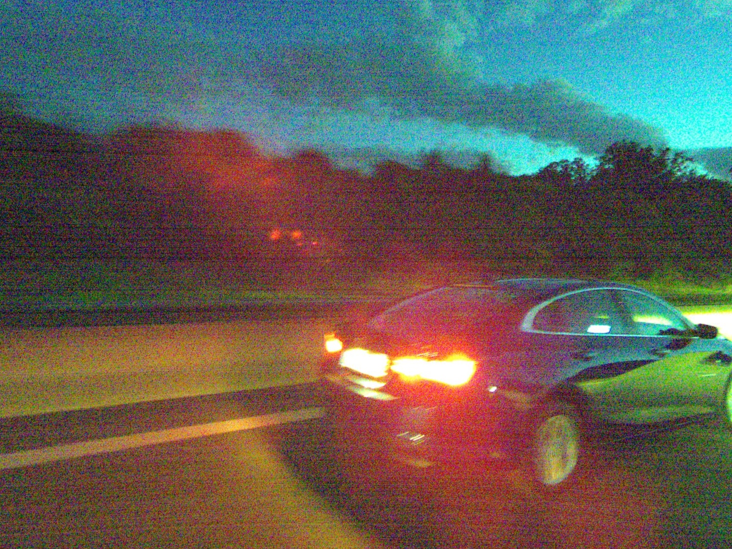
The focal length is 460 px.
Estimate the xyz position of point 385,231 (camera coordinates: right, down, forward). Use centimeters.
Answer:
(178, -374, 4261)

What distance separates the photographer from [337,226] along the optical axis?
39.6 m

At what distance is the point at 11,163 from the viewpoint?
27.6m

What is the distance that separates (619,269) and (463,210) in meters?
18.0

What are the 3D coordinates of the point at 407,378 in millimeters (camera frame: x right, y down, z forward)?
(229, 555, 2587)

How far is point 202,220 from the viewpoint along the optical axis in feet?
107

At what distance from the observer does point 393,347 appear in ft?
8.59

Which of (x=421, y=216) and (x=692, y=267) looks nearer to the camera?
(x=421, y=216)

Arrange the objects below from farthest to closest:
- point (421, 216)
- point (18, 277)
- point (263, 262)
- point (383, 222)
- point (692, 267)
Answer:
point (692, 267) → point (421, 216) → point (383, 222) → point (263, 262) → point (18, 277)

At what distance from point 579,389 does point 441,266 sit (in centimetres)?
3652

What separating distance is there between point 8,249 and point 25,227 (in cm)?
146

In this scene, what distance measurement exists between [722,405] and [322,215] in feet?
119

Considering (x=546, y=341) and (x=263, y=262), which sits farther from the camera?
(x=263, y=262)

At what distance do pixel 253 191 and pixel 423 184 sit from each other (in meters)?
22.4

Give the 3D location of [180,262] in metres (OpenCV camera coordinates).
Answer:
(-11.44, -0.67, 28.00)

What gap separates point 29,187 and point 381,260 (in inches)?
951

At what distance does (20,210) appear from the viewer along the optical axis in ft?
75.1

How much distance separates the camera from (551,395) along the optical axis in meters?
3.14

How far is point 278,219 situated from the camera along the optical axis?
3690 cm

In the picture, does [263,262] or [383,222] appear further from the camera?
[383,222]

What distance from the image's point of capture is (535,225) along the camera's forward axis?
2323 inches

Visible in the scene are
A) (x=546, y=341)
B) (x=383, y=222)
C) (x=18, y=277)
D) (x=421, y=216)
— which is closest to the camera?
(x=546, y=341)

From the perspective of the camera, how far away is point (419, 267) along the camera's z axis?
37374mm
